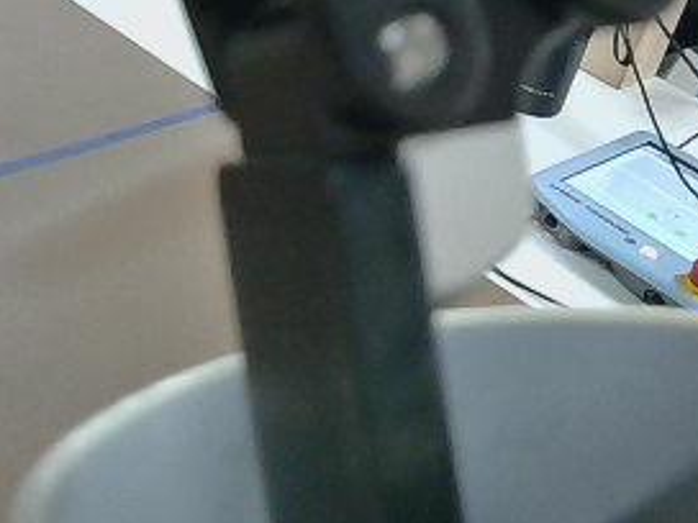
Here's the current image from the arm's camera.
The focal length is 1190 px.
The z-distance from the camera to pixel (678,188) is 1033 millimetres.
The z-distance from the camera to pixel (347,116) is 91 millimetres.
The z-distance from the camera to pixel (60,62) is 783 millimetres.
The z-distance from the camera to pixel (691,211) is 1003 millimetres.
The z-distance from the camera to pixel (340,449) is 103 millimetres.
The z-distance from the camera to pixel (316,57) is 88 millimetres.
